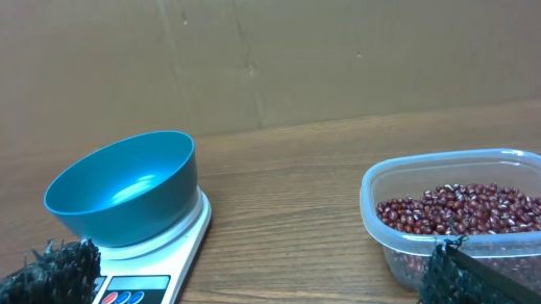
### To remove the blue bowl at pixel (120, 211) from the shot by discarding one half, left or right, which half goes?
left

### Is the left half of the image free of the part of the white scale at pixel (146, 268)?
no

